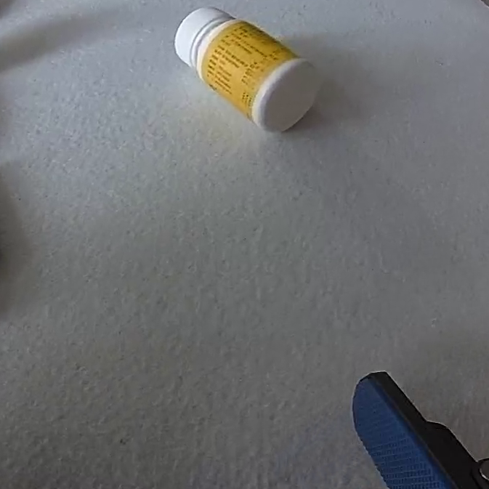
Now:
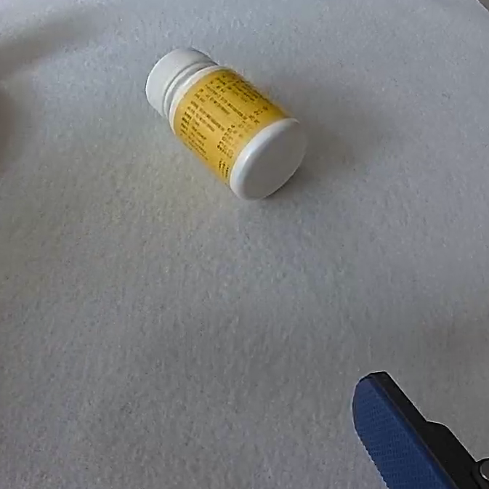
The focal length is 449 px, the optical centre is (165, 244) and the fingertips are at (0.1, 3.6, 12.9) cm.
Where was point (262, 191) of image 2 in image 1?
[280, 125]
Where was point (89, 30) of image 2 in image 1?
[116, 2]
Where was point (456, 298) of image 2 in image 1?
[458, 226]
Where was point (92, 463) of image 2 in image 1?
[128, 354]
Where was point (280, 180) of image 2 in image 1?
[296, 116]
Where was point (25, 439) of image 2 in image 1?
[62, 335]
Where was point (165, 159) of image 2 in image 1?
[192, 100]
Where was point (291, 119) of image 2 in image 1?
[304, 59]
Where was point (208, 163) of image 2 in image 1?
[232, 99]
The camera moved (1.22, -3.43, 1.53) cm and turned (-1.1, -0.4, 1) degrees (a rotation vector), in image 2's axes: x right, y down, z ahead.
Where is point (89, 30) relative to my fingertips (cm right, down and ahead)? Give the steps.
Same point in image 1: (116, 2)
Lens distortion: too large to triangulate
Depth by eye ≈ 23.3 cm
Right of the camera ≈ -4.3 cm
Down from the camera ≈ -12.2 cm
Offset = (right, down, depth) − fingertips = (-4.3, -12.2, 23.3) − (0.1, 3.6, 12.9) = (-4.4, -15.8, 10.4) cm
Between the fingers? no
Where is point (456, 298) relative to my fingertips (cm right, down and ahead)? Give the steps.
Same point in image 1: (458, 226)
Lens distortion: too large to triangulate
Depth by eye ≈ 13.8 cm
Right of the camera ≈ 10.6 cm
Down from the camera ≈ 2.0 cm
Offset = (right, down, depth) − fingertips = (10.6, 2.0, 13.8) − (0.1, 3.6, 12.9) = (10.5, -1.6, 0.9) cm
Between the fingers? no
